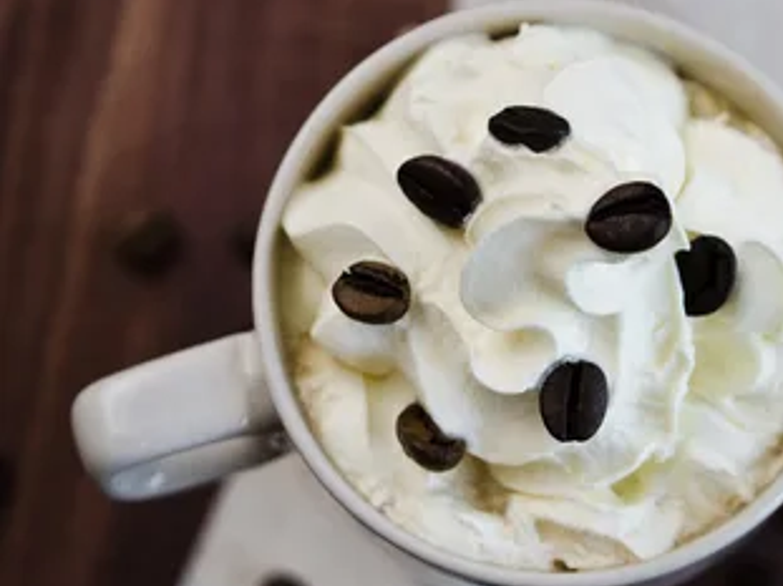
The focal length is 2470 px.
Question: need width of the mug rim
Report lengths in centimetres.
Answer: Approximately 8.3 cm.

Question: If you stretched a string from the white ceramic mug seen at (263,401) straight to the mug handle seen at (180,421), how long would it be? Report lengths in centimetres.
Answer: Approximately 1.2 cm.

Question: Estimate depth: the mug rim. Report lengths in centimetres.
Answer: Approximately 35.0 cm.

